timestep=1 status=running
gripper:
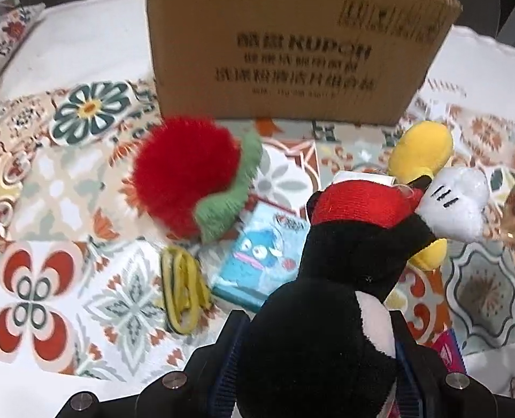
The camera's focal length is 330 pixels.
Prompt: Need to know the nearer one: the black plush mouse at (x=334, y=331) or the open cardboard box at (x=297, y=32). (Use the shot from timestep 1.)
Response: the black plush mouse

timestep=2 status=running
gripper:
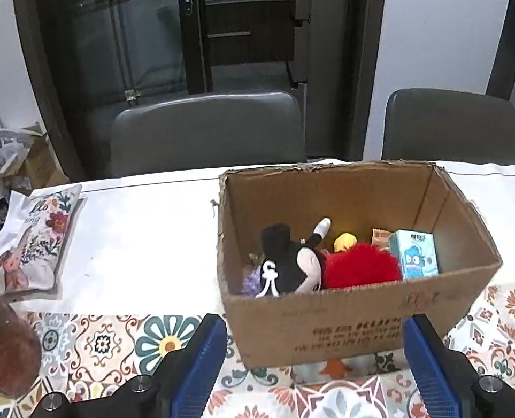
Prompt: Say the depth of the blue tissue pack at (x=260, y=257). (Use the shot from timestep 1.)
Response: about 20.0cm

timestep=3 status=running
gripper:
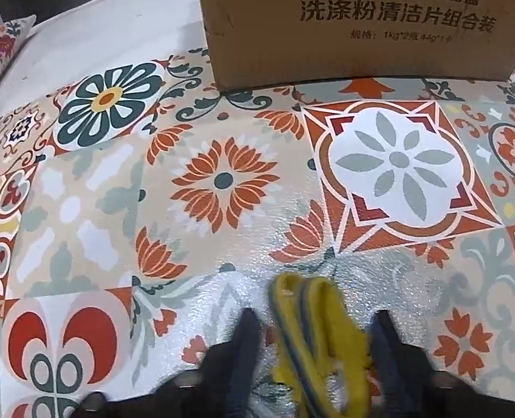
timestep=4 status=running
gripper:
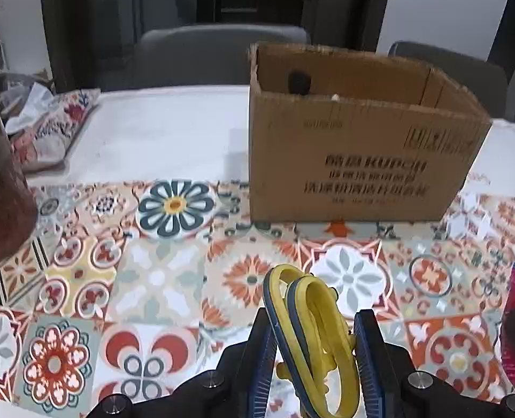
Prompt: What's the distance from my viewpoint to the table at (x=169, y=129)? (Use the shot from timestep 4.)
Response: about 49.6cm

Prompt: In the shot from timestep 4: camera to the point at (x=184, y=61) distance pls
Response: about 61.1cm

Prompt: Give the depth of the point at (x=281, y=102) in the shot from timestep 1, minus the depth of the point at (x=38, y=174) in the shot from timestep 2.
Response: -108.9cm

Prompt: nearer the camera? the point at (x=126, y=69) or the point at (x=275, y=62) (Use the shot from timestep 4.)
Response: the point at (x=275, y=62)

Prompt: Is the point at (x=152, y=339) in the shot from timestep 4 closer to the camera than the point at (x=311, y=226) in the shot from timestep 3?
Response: no

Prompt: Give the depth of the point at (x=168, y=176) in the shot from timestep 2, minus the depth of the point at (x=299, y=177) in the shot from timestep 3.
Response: 42.7cm

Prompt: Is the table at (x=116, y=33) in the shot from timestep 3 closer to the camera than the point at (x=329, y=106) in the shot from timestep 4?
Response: no

